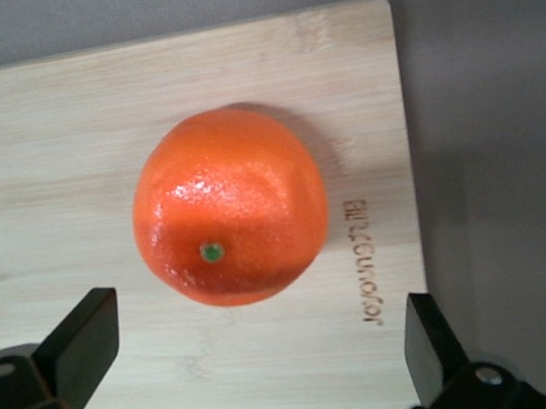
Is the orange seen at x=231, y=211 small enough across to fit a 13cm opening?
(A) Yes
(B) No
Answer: A
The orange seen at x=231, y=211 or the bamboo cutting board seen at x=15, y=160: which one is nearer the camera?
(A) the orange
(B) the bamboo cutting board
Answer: A
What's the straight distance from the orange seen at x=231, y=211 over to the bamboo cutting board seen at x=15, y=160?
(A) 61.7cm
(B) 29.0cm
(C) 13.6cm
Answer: C
